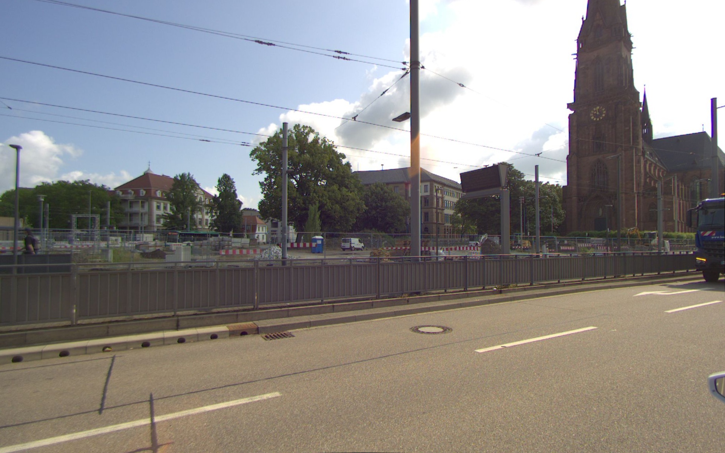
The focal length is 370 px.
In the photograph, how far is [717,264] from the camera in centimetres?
1596

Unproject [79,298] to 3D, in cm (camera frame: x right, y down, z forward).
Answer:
(-454, 105, 591)

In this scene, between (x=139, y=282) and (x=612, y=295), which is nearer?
(x=139, y=282)

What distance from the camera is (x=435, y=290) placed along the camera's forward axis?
972 cm

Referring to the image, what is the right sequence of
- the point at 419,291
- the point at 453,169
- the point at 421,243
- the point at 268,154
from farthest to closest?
the point at 268,154 > the point at 421,243 > the point at 453,169 > the point at 419,291

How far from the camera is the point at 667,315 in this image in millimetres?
7645

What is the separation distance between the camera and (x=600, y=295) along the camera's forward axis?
10.7 metres

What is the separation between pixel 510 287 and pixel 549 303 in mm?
1713

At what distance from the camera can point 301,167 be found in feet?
217

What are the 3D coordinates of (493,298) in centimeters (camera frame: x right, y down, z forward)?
(342, 178, 993)

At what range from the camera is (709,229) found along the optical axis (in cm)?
1583

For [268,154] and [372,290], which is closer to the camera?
[372,290]

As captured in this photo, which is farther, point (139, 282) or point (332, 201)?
point (332, 201)

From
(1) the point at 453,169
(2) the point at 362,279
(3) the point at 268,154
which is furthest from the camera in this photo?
(3) the point at 268,154

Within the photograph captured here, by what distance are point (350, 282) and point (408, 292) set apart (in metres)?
1.84

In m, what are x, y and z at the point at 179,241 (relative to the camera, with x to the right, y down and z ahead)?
(-27.94, 1.70, 55.89)

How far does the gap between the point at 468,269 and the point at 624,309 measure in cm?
363

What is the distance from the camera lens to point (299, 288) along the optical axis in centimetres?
788

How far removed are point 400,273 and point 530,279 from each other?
5136 millimetres

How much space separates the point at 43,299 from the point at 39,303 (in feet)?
0.23

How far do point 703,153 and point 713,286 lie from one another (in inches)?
464

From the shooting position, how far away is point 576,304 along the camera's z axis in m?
9.00

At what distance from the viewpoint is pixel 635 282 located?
13.7m
